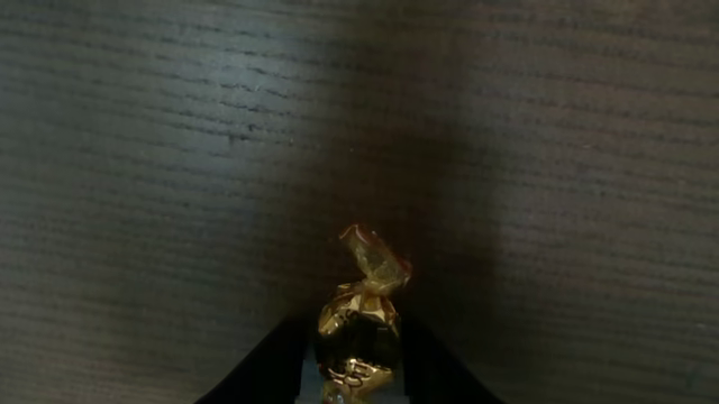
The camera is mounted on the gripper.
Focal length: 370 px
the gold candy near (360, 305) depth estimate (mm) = 79
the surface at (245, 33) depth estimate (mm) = 79
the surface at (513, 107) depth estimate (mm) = 80
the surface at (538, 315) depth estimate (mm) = 92
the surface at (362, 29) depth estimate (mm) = 77
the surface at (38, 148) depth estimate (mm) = 86
